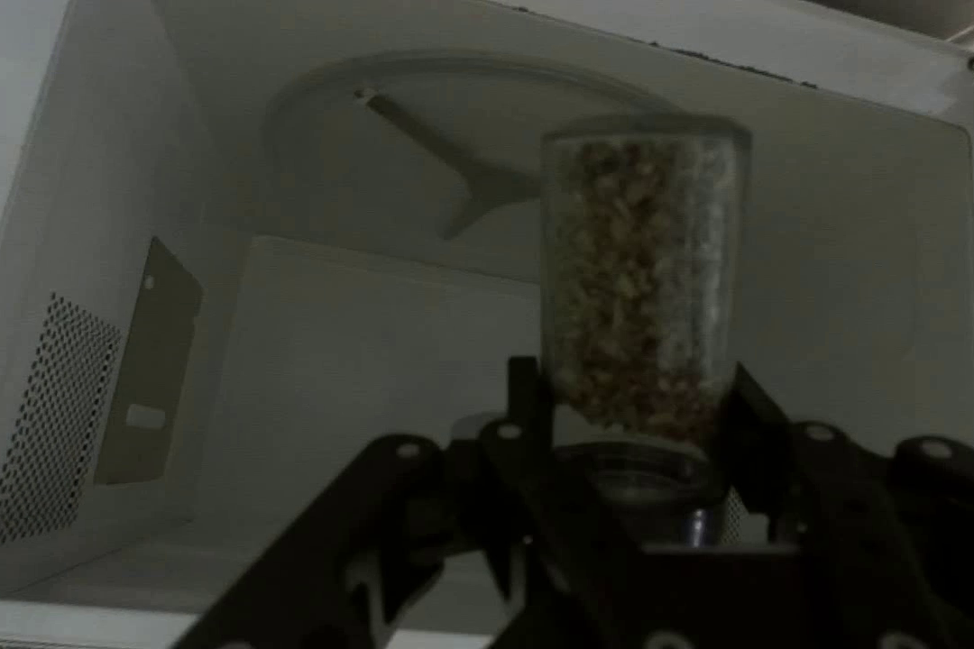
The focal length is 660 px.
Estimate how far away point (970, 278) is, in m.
0.292
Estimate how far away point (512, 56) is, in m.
0.280
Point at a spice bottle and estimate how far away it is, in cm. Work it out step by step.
Position in the image: (646, 278)
Opposite edges: (641, 500), (646, 117)
Apparent size = √((646 − 641)² + (500 − 117)²) = 383 px
Real size ≈ 7.7 cm
Depth = focal length × real size / apparent size = 660 × 7.7 / 383 = 13.3 cm
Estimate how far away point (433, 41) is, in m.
0.275
